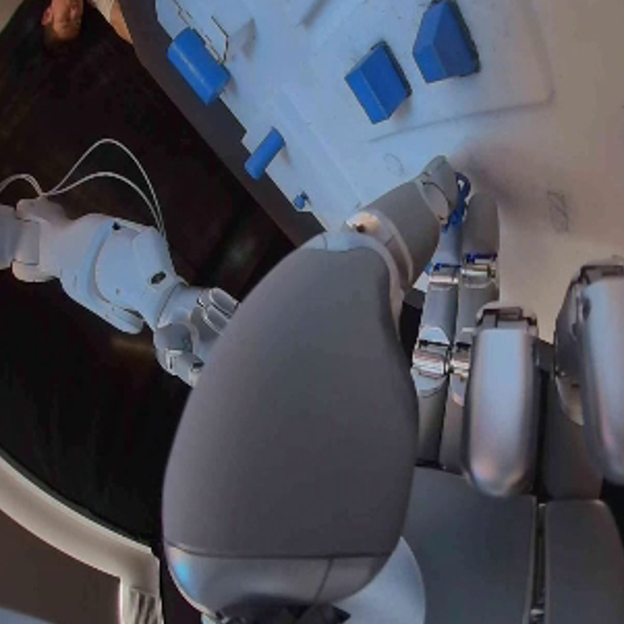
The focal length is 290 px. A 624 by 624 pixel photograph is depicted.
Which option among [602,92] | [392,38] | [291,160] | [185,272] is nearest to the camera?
[602,92]

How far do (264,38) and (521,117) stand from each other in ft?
0.52

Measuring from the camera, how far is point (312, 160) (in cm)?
22.3

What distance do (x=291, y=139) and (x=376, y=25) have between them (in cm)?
14.0

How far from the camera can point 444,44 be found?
61mm

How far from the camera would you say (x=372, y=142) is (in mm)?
156

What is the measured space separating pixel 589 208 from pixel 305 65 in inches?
6.33

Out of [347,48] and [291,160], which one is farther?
[291,160]

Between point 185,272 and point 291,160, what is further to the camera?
point 185,272

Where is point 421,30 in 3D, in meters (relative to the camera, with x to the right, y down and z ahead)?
(0.029, -0.070, 0.065)

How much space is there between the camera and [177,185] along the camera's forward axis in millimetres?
1172

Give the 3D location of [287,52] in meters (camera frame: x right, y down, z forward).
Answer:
(-0.022, -0.125, 0.146)

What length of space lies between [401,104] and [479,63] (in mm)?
45

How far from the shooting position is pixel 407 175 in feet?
0.51

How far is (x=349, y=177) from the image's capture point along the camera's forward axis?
0.702 ft

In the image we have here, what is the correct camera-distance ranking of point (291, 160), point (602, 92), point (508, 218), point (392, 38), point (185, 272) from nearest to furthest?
point (602, 92) < point (392, 38) < point (508, 218) < point (291, 160) < point (185, 272)

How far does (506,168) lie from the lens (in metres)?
0.09

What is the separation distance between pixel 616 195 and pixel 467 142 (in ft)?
0.22

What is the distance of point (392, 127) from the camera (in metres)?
0.12

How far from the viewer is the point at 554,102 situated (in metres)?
0.06

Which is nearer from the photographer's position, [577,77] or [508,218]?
[577,77]

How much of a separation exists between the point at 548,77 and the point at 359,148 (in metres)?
0.13

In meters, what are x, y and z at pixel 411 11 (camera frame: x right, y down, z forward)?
(0.029, -0.084, 0.071)
